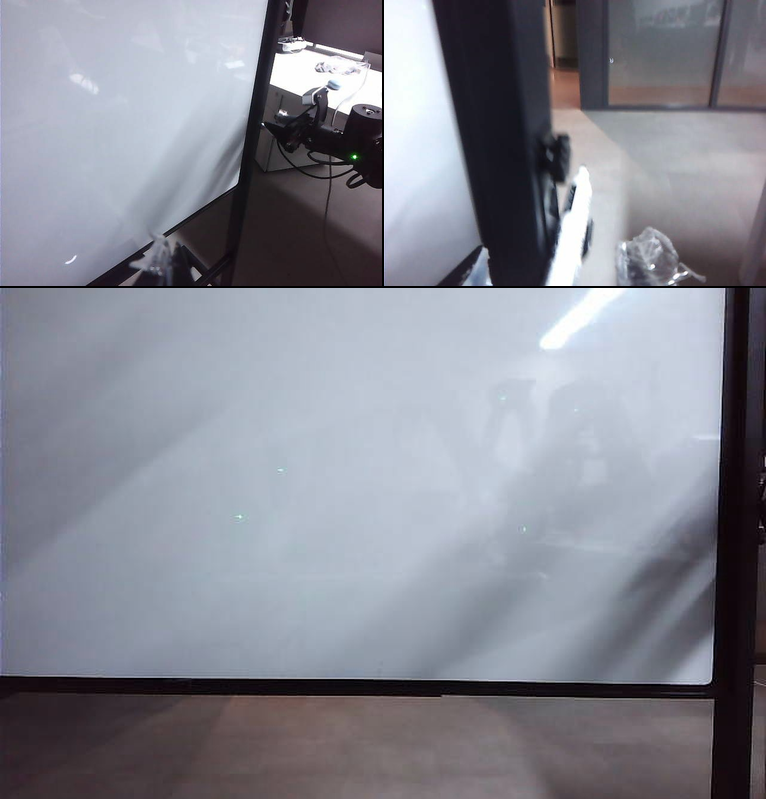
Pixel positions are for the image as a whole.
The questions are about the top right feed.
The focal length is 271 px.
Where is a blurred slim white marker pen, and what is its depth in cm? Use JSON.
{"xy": [574, 226], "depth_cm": 14.0}
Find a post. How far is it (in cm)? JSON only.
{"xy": [497, 120], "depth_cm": 10.1}
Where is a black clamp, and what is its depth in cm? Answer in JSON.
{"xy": [556, 156], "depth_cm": 11.4}
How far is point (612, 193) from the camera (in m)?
1.586
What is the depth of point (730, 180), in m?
1.652
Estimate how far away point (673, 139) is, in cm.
222.0
